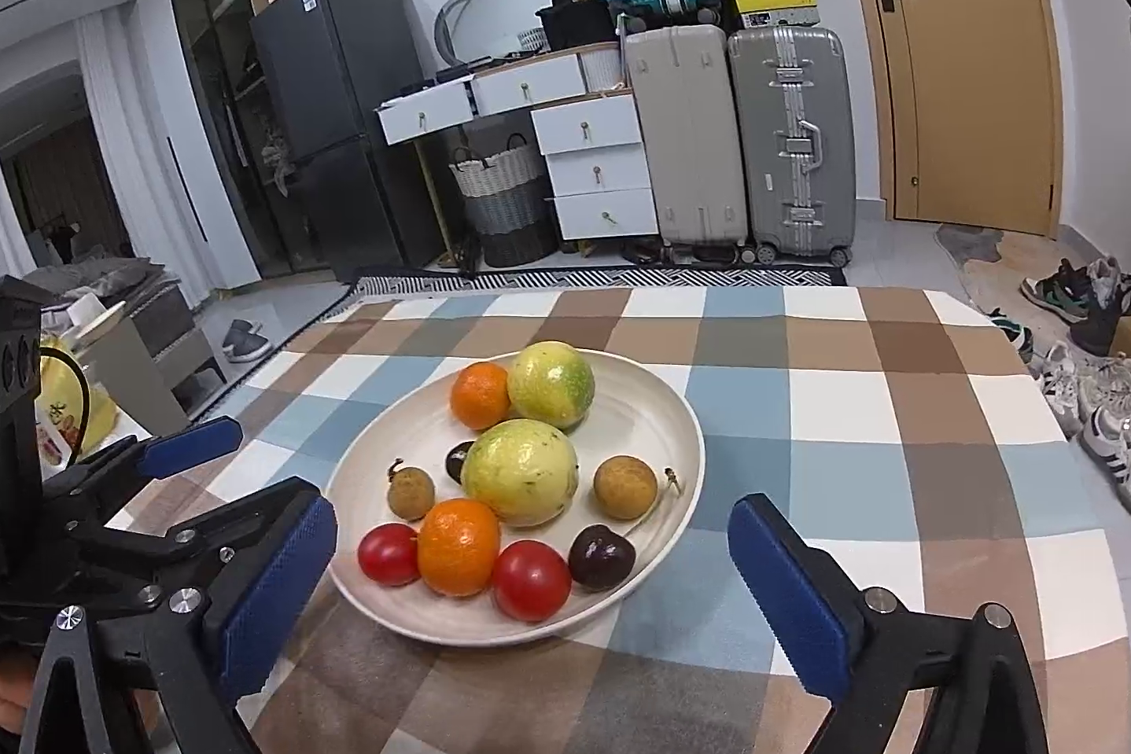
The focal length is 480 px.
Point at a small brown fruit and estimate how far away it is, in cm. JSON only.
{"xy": [625, 487], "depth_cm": 19.9}
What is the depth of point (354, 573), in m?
0.201
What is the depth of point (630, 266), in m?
1.569
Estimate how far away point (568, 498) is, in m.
0.206
